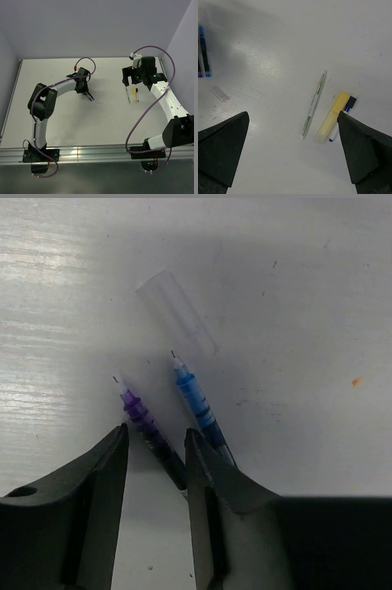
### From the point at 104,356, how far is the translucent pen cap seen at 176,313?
36 mm

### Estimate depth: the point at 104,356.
136 mm

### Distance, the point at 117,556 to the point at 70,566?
119 mm

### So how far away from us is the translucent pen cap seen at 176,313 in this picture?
137 mm

